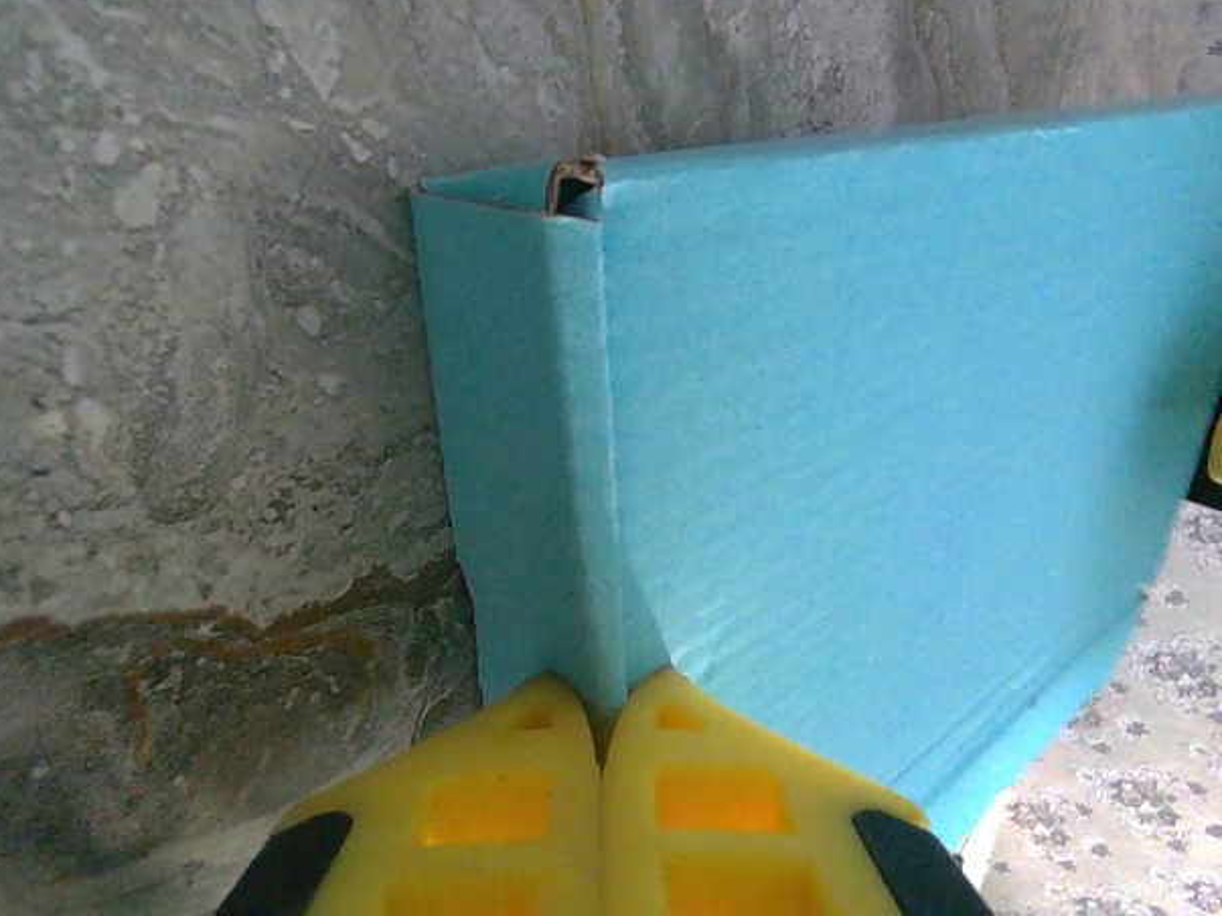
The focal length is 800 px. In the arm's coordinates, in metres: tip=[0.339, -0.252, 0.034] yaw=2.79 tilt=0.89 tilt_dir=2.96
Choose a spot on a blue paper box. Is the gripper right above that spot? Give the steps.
Blue paper box: at (823, 424)
Where the gripper would land: (484, 669)
Error right in the picture ~ 0.032 m
Error up in the picture ~ 0.031 m
Picture right, in the arm's axes = (cos(yaw), sin(yaw)) = (cos(2.79), sin(2.79)) = (-0.939, 0.344)
Picture up, in the arm's axes = (-sin(yaw), cos(yaw)) = (-0.344, -0.939)
Move = error right * picture right + error up * picture up = 0.032 * (-0.939, 0.344) + 0.031 * (-0.344, -0.939) = (-0.041, -0.018) m
Target = tip + move = (0.339, -0.252) + (-0.041, -0.018) = (0.298, -0.270) m
Distance to move = sqrt((-0.041)**2 + (-0.018)**2) = 0.045 m
Lined up (within 0.02 m)? 0.045 >= 0.02, so no
